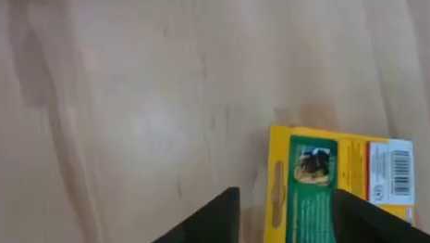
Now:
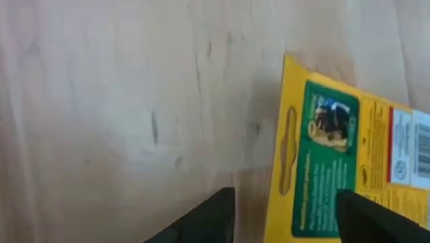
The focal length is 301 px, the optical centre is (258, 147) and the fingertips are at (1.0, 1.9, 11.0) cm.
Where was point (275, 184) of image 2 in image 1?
[268, 221]
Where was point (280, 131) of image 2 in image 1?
[270, 181]
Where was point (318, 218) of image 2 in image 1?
[307, 241]
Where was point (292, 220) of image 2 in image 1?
out of view
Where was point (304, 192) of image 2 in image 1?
[294, 222]
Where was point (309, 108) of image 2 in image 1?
[294, 156]
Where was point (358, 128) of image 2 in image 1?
[337, 164]
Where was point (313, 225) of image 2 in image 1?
out of view
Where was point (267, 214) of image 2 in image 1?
out of view
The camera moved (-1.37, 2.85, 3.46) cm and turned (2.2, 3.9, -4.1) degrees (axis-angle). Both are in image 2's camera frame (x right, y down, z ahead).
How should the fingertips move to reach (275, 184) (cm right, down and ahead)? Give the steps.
Same point in image 1: (268, 221)
Lens distortion: small
With the camera's turn undone = (268, 221) rotated by (-2.2, -3.9, 4.1) degrees = (242, 233)
Parallax in y = 233 - 184 = 49 px
Pixels from centre = 233 - 147 = 86 px
Depth = (focal length · move down - pixels from centre · move ahead) / parallax = (301 · 2.85 - 86 · 3.46) / 49 = (857.85 - 297.56) / 49 = 560.29 / 49 = 11.4 cm
Right of the camera = (x - centre x) · depth / focal length = (275 - 258) · 11.4 / 301 = 0.6 cm
Down from the camera = (y - centre y) · depth / focal length = (184 - 147) · 11.4 / 301 = 1.4 cm
From the fingertips = (right, down, depth) - fingertips = (0.6, 1.4, 11.4) - (1.0, 1.9, 11.0) = (-0.4, -0.5, 0.4) cm
If I closed now, would that point be between the fingertips? maybe
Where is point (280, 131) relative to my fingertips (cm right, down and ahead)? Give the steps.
Same point in image 1: (270, 181)
Lens distortion: small
With the camera's turn undone = (270, 181) rotated by (-2.2, -3.9, 4.1) degrees = (247, 193)
Parallax in y = 193 - 131 = 62 px
Pixels from centre = 193 - 147 = 46 px
Depth = (focal length · move down - pixels from centre · move ahead) / parallax = (301 · 2.85 - 46 · 3.46) / 62 = (857.85 - 159.16) / 62 = 698.69 / 62 = 11.3 cm
Right of the camera = (x - centre x) · depth / focal length = (280 - 258) · 11.3 / 301 = 0.8 cm
Down from the camera = (y - centre y) · depth / focal length = (131 - 147) · 11.3 / 301 = -0.6 cm
From the fingertips = (right, down, depth) - fingertips = (0.8, -0.6, 11.3) - (1.0, 1.9, 11.0) = (-0.2, -2.5, 0.3) cm
If I closed now, would that point be between the fingertips? no
